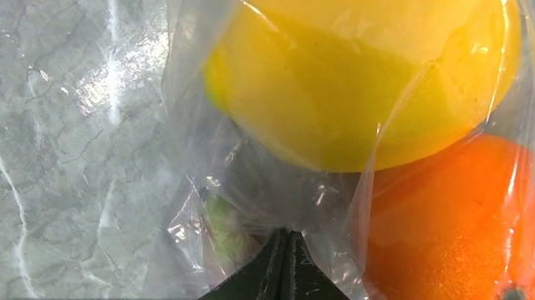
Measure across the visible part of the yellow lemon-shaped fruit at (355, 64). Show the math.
Real span ≈ 9.5 cm
Edges: (205, 64), (517, 64)
Apparent span = 517 − 205 = 312 px
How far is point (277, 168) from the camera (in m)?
0.14
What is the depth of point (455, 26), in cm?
10.1
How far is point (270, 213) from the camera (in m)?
0.15
